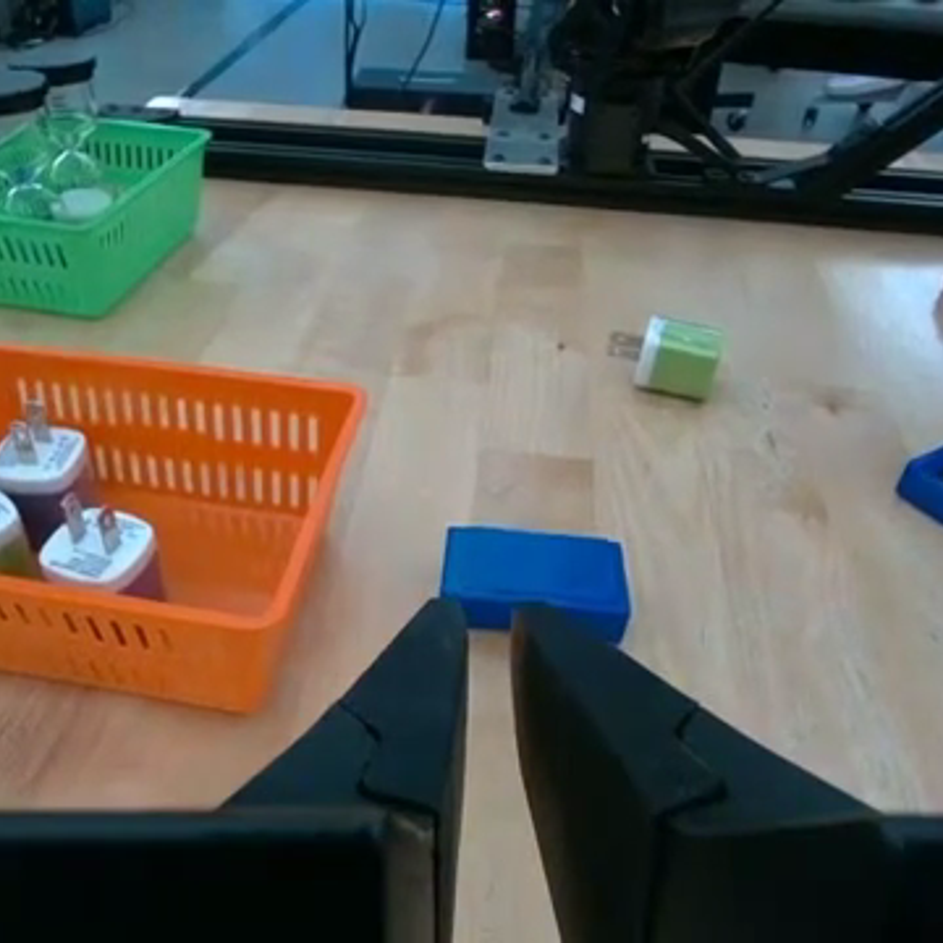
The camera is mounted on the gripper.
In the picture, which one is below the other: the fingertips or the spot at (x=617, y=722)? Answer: In the picture, the spot at (x=617, y=722) is below the fingertips.
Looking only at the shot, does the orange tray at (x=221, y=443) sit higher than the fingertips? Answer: Yes.
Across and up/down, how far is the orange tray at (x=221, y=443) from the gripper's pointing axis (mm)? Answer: The sideways and vertical offset from the gripper's axis to the orange tray at (x=221, y=443) is 78 millimetres left and 38 millimetres down.
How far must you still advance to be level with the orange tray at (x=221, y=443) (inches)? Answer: 7.8 inches.
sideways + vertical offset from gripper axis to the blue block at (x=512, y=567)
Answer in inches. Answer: To center the blue block at (x=512, y=567) on the tool axis, the gripper moves 1.0 inches right and 2.7 inches down.
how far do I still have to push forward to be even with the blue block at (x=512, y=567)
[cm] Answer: Still 16.1 centimetres.
